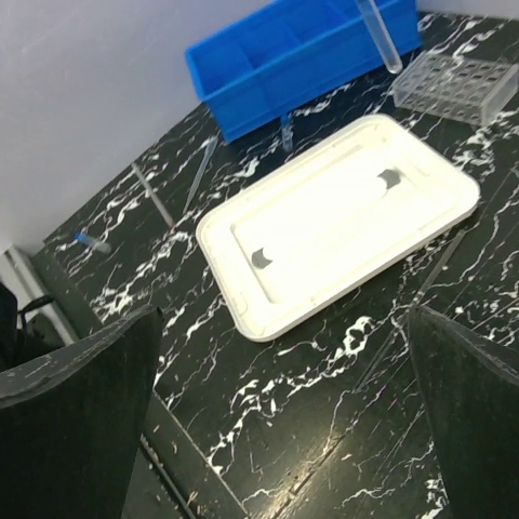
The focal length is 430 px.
1. Work out how far the tray at (341, 216) is from the camera's viewpoint. I need it in inches. Just the number.
20
2. What is the distance between the camera and the thin dark rod at (416, 297) in inches? Just the number.
16
3. Gripper needs to go left or right to reach the thin dark rod at (416, 297)?
right
